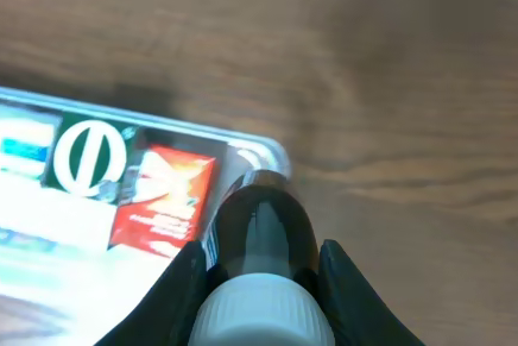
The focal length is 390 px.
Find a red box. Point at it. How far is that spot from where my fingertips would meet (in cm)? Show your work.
Where the fingertips would meet: at (263, 271), depth ≈ 9.5 cm
Red box: at (157, 219), depth ≈ 30.9 cm
Forward = object depth - fingertip depth = 30.9 - 9.5 = 21.4 cm
Right of the fingertips ≈ -8.5 cm
Down from the fingertips ≈ 3.7 cm
Total distance = √(forward² + right² + down²) = √(21.4² + (-8.5)² + 3.7²) = 23.3 cm
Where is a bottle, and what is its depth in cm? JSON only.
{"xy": [260, 310], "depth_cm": 6.7}
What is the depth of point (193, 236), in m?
0.307
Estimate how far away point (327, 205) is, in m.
0.345
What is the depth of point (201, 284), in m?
0.080
